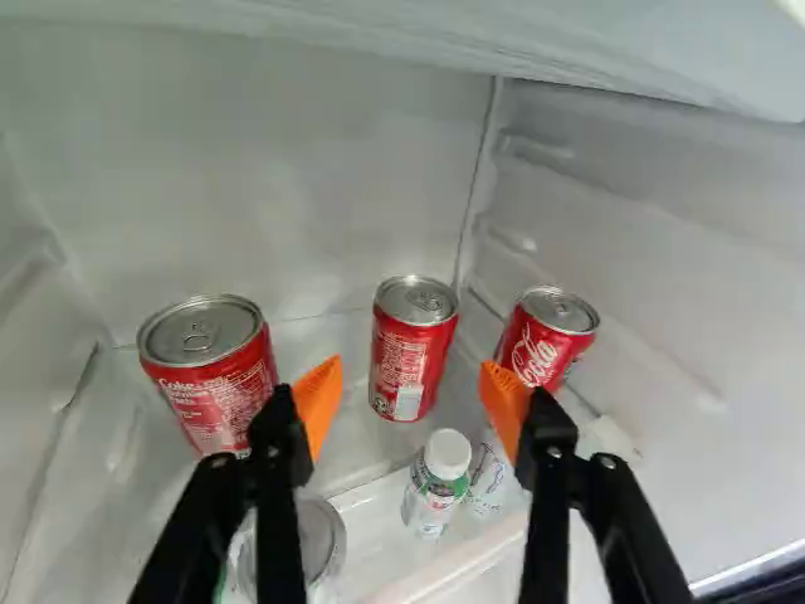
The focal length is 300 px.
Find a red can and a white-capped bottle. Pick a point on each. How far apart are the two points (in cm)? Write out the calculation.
Red can: at (413, 352), depth ≈ 18.9 cm
White-capped bottle: at (435, 487), depth ≈ 25.8 cm
Difference across the image ≈ 12.6 cm
Depth difference = 25.8 - 18.9 = 6.9 cm
Distance = √(difference across the image² + depth difference²) = √(12.6² + 6.9²) = 14.4 cm
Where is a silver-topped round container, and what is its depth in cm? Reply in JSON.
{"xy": [313, 542], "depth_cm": 18.2}
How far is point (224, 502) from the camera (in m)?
0.104
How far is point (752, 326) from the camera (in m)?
0.166
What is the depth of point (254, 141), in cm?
23.5
